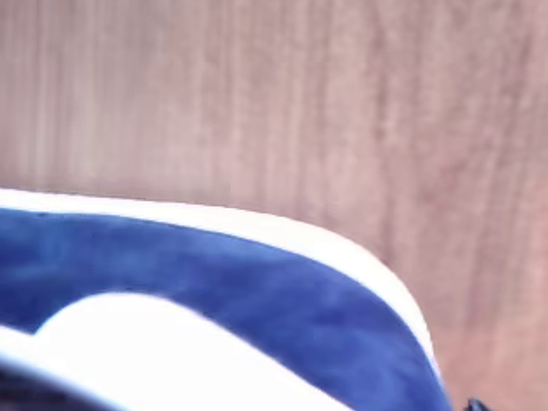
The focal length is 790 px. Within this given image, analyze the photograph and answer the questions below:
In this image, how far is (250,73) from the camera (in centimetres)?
16.6

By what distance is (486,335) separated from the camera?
6.62 inches

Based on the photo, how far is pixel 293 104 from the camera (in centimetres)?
16.6

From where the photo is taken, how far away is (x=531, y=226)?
16.3 centimetres

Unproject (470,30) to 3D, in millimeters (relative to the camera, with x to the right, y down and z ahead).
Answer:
(40, -36, 159)

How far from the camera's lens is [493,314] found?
0.549 ft

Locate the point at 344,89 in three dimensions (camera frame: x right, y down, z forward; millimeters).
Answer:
(15, -24, 164)

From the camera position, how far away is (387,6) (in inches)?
6.34

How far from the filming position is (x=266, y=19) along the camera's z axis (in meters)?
0.164

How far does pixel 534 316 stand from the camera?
16.6 centimetres

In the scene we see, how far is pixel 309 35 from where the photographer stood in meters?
0.164

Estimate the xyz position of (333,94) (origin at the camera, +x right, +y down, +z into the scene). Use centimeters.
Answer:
(1.2, -2.3, 16.5)
